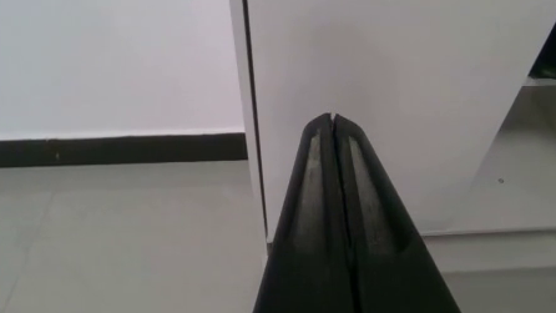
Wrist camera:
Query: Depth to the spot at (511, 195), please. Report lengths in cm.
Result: 49 cm
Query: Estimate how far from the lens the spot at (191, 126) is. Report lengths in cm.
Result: 63 cm
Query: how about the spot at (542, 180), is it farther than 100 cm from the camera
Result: No
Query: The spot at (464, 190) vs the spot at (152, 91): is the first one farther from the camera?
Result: No
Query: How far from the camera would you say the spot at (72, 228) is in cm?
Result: 62 cm
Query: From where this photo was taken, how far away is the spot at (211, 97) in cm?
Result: 59 cm
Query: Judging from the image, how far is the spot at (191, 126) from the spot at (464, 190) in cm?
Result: 40 cm
